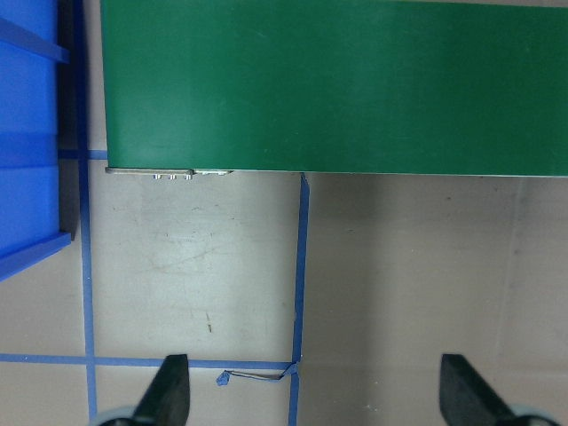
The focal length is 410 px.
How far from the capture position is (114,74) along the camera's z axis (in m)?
0.358

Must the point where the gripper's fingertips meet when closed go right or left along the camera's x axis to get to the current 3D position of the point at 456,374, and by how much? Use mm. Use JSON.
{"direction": "right", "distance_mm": 42}

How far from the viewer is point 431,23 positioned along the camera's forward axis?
359 millimetres

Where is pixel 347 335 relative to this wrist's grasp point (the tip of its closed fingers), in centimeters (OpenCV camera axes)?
(5.9, 8.3, 32.0)

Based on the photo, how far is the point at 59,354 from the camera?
47.6cm

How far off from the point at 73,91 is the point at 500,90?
0.420m

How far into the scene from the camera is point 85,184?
1.457 ft

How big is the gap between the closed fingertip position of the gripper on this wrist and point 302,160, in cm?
23.9

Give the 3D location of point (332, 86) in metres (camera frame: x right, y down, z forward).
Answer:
(0.041, -0.114, 0.365)

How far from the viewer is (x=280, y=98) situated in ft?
1.200

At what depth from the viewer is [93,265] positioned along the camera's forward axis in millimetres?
460

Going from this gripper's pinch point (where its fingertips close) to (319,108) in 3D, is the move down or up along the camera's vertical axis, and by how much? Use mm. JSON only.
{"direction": "up", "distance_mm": 152}

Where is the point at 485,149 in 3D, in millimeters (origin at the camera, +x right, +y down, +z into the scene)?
(183, -60, 377)

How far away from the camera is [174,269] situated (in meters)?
0.463

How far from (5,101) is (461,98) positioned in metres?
0.391

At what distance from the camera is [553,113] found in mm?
376

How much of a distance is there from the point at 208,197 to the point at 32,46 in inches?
8.18

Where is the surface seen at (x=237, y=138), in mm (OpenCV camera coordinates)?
(-44, -69, 370)

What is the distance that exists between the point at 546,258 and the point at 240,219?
1.157ft

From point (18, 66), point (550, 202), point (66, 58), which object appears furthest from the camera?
point (550, 202)

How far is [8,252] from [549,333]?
579 millimetres

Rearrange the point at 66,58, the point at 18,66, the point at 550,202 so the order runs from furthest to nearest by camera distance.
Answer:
1. the point at 550,202
2. the point at 66,58
3. the point at 18,66

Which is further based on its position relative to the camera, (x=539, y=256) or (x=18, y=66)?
(x=539, y=256)

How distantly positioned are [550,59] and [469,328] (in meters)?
0.297

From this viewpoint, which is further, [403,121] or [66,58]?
[66,58]

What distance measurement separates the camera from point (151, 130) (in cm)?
36.7
